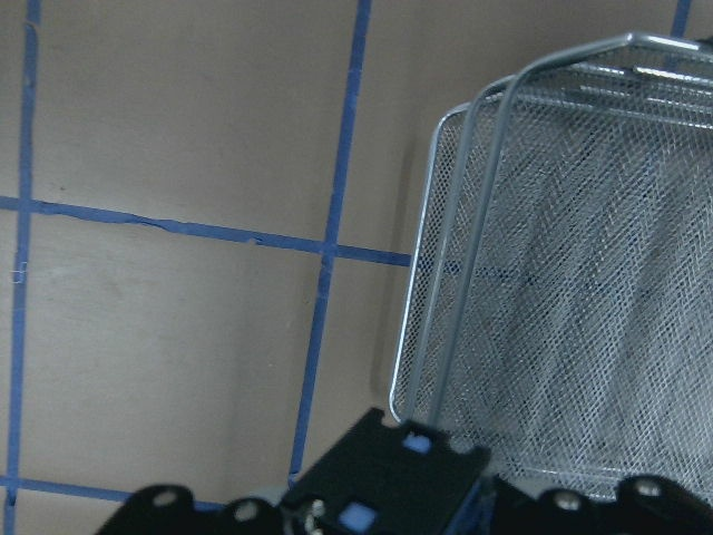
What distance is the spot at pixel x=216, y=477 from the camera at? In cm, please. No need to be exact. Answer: The camera is 44 centimeters from the spot at pixel x=216, y=477.
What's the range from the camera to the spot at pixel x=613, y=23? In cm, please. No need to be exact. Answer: The camera is 38 centimeters from the spot at pixel x=613, y=23.
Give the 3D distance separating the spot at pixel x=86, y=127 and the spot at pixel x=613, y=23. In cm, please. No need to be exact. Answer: roughly 40 centimeters
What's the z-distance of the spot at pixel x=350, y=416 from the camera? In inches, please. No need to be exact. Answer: Roughly 17 inches from the viewpoint.
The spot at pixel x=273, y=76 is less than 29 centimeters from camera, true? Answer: nope
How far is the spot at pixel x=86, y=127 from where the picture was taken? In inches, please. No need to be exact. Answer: It's roughly 15 inches from the lens.
